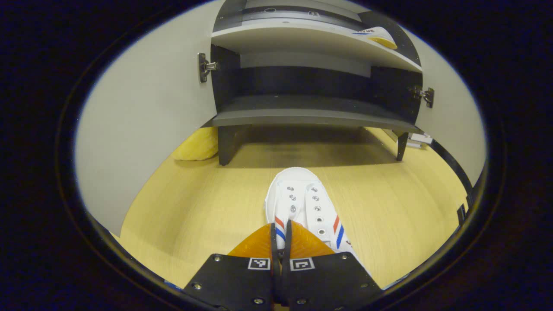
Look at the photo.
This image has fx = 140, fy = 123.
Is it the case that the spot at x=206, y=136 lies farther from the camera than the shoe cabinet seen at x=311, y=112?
yes
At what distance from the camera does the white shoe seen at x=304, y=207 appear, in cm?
Maybe 14.9 centimetres.
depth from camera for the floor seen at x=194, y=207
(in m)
The floor seen at x=194, y=207 sits about 0.197 metres away.
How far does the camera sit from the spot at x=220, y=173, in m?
It's about 0.269 metres away.
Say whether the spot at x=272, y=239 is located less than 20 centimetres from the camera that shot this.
yes
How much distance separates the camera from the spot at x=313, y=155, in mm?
Maybe 305 millimetres.
